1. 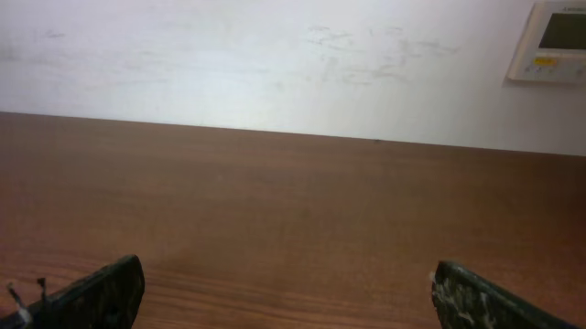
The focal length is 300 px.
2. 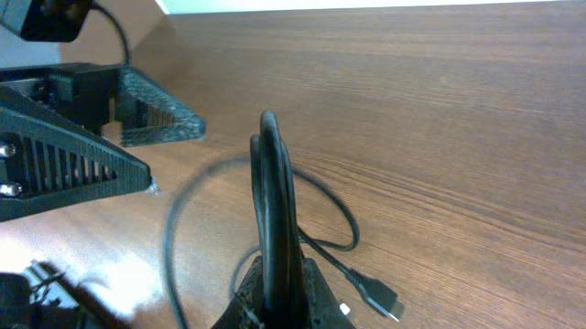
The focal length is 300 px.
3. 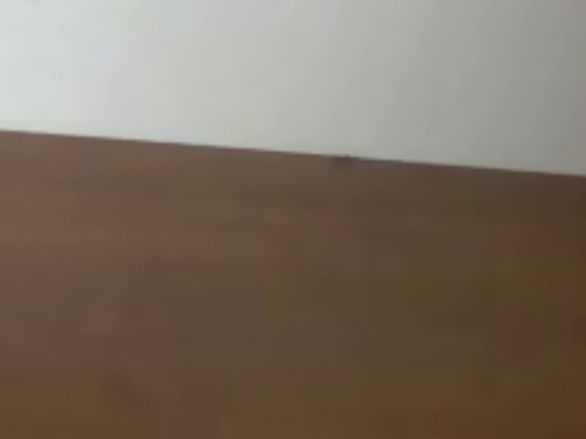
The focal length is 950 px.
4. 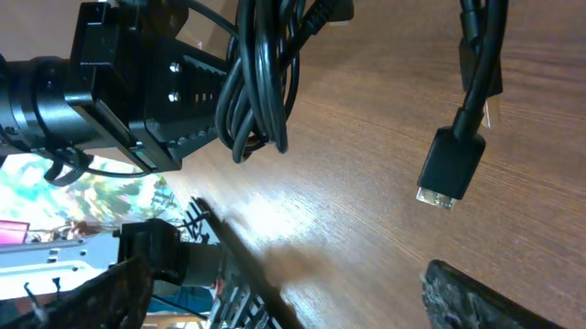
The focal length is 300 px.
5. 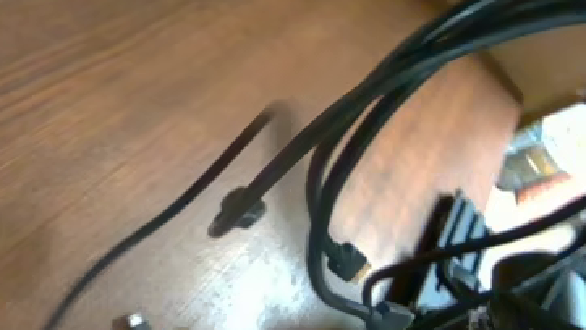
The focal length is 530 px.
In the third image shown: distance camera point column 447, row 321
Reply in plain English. In camera coordinates, point column 447, row 321 has a depth of 0.487 metres.
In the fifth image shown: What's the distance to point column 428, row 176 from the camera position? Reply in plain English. From the look of it, point column 428, row 176 is 0.607 metres from the camera.
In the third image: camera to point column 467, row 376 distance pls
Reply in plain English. From the look of it, point column 467, row 376 is 0.447 metres from the camera.
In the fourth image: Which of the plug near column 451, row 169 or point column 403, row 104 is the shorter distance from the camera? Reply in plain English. Between the plug near column 451, row 169 and point column 403, row 104, the one closer to the camera is the plug near column 451, row 169.
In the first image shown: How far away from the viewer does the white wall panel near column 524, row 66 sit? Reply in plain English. In camera coordinates, the white wall panel near column 524, row 66 has a depth of 0.526 metres.
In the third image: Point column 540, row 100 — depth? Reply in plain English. The range from the camera to point column 540, row 100 is 0.652 metres.
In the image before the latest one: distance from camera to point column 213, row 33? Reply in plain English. Point column 213, row 33 has a depth from the camera of 0.853 metres.
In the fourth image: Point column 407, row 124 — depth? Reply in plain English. The distance from the camera to point column 407, row 124 comes out to 0.316 metres.
